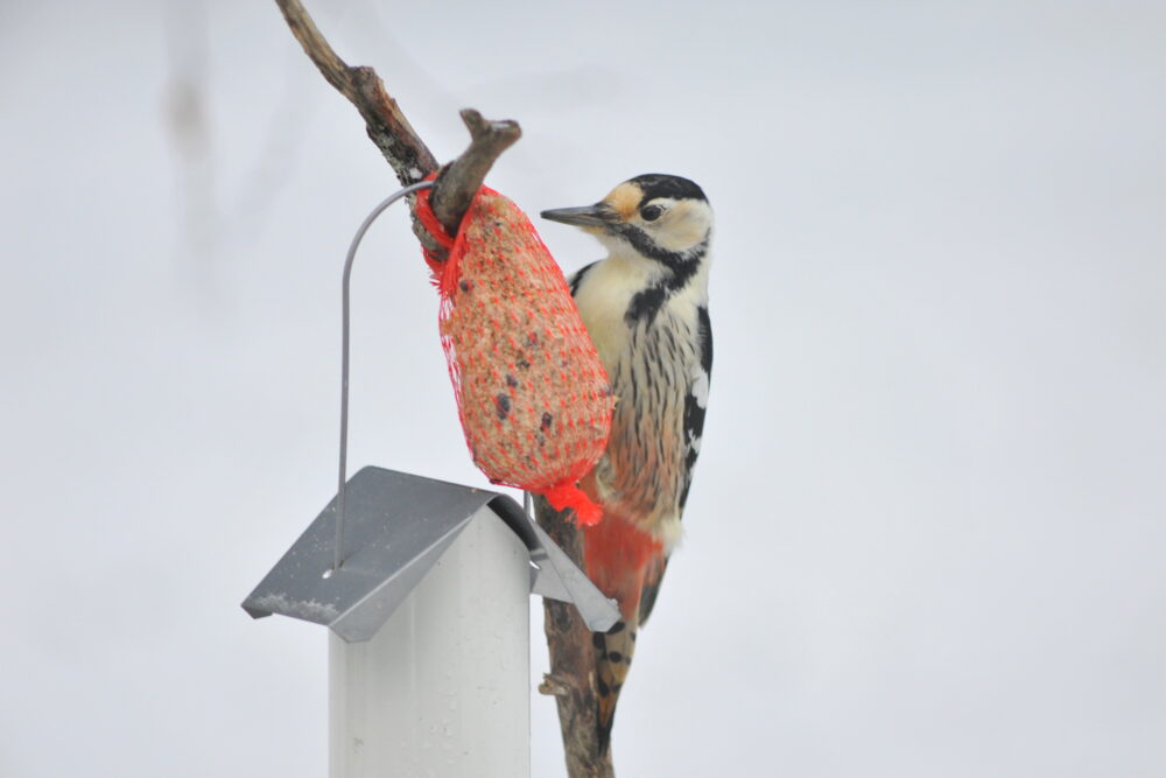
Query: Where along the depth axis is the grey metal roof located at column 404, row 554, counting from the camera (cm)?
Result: 79.0 cm
